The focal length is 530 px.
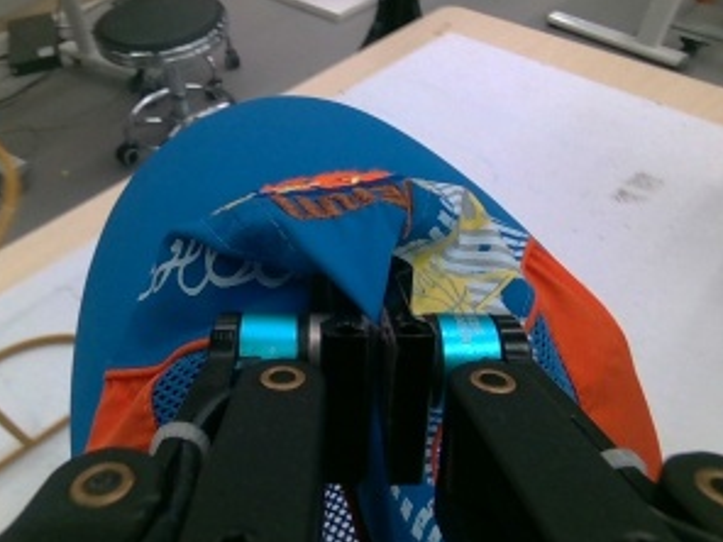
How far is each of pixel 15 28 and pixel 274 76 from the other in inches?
45.07

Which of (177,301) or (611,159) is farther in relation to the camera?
(611,159)

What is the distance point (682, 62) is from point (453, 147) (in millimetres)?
1786

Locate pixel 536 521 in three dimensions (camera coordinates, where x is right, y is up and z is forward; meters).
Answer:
(0.016, -0.024, 0.052)

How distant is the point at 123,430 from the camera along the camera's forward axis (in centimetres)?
9.6

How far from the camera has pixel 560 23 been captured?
83.42 inches

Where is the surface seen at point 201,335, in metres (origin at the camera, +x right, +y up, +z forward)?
(-0.034, -0.014, 0.110)

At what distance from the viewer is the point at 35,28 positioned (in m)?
2.003

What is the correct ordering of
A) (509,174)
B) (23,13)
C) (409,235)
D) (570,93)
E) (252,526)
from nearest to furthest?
1. (252,526)
2. (409,235)
3. (509,174)
4. (570,93)
5. (23,13)

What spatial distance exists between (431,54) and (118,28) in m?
0.903

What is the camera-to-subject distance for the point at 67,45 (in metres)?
1.880

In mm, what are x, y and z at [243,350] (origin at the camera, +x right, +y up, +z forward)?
(-20, -13, 87)

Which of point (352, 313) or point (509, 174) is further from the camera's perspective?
point (509, 174)

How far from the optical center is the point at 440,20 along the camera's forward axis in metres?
0.734

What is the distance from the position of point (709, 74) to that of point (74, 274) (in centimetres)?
212.4

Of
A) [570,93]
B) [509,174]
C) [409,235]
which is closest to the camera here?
[409,235]

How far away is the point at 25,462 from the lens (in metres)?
0.297

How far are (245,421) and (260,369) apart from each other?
12mm

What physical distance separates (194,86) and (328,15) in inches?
35.01

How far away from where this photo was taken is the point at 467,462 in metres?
0.069

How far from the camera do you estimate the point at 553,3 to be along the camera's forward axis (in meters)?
2.263

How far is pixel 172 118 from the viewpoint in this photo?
1535 mm

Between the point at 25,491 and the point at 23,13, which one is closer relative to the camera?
the point at 25,491
